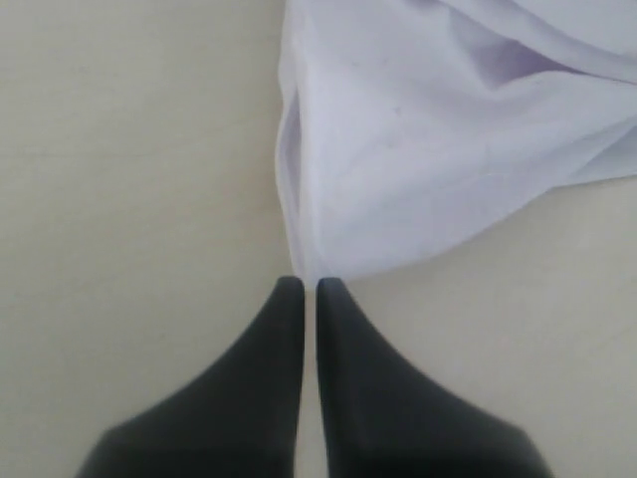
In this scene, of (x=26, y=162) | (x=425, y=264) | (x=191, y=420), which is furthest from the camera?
(x=425, y=264)

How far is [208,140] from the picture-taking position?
176 mm

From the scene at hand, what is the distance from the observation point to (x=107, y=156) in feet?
0.54

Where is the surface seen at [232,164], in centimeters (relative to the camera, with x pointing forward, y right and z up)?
(17.9, -3.1, 1.9)

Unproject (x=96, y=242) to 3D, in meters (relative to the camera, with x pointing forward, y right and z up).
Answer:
(0.163, -0.073, -0.008)

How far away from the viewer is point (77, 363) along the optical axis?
16.0 cm

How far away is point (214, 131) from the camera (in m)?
0.18

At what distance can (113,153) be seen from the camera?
0.545ft

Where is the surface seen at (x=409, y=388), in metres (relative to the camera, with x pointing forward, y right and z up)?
(0.076, 0.014, -0.027)

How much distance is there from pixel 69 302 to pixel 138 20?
98 mm

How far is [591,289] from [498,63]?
0.12 m

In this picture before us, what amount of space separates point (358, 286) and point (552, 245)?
9.8 centimetres

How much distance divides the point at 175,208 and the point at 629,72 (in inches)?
8.05

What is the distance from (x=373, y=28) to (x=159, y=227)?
11.1cm

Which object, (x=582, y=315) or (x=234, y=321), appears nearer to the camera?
(x=234, y=321)

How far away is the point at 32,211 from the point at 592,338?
241mm

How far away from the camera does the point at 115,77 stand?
6.58 inches

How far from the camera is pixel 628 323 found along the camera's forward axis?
0.793 feet

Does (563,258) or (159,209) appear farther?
(563,258)

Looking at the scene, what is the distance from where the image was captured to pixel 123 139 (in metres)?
0.17

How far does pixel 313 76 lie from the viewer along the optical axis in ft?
0.61

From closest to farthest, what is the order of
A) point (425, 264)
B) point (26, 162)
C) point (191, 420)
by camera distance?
1. point (191, 420)
2. point (26, 162)
3. point (425, 264)

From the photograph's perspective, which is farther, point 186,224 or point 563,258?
point 563,258
